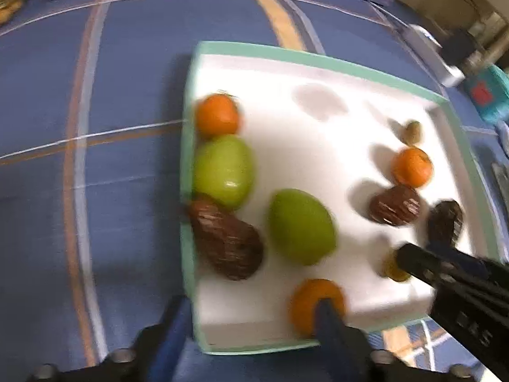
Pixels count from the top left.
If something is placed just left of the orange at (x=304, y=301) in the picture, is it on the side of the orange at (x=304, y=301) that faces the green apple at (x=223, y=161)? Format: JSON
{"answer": "yes"}
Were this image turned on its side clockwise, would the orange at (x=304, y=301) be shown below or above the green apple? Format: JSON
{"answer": "below"}
